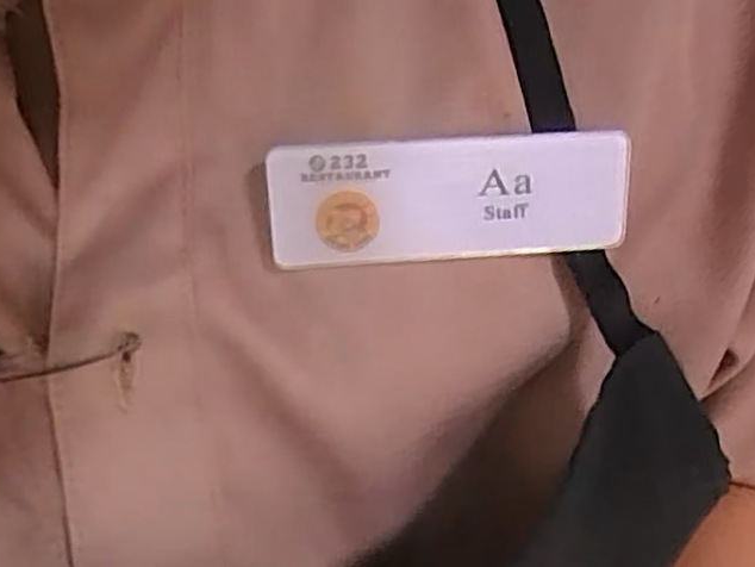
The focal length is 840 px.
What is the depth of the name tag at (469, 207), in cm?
17.6
